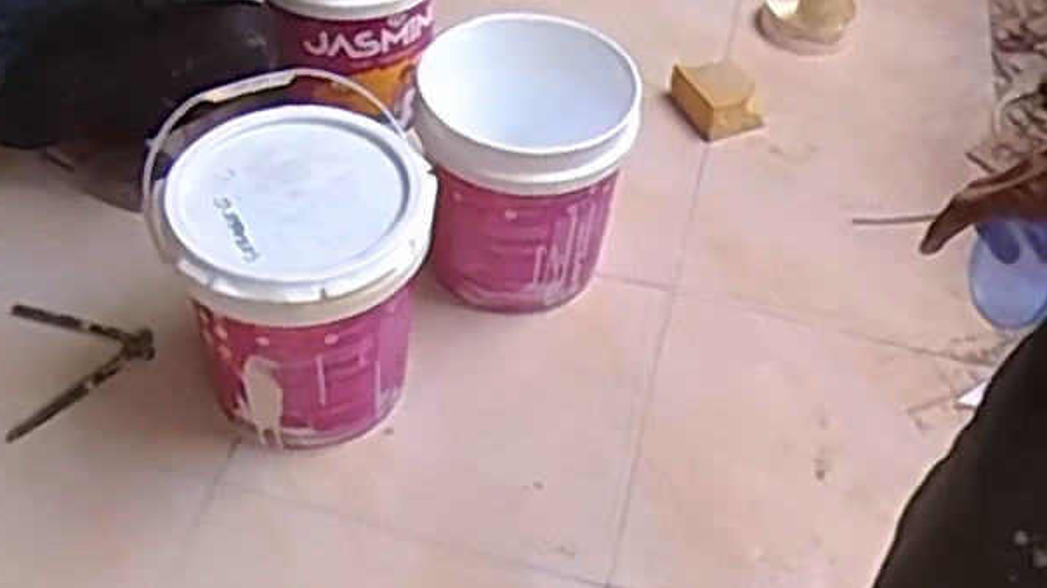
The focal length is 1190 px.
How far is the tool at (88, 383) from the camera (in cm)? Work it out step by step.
Edge pixels: (4, 441), (153, 334)
Actual size across the view ≈ 25.1 cm
Apparent size = √((153 − 4)² + (441 − 334)²) = 183 px
Distance = focal length × actual size ÷ apparent size = 1190 × 25.1 ÷ 183 = 163.2 cm
